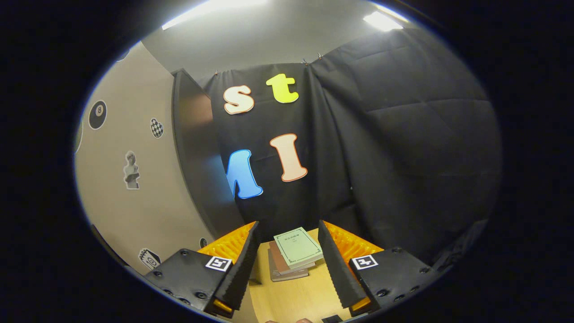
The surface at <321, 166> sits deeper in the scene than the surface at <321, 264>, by 379mm.
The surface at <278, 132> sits 860mm from the camera.
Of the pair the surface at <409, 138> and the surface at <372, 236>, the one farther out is the surface at <372, 236>.
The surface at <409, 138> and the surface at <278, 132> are 724mm apart.
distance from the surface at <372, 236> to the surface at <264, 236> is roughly 677mm
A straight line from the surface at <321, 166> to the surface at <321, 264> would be 646mm long.
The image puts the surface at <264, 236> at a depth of 801mm.
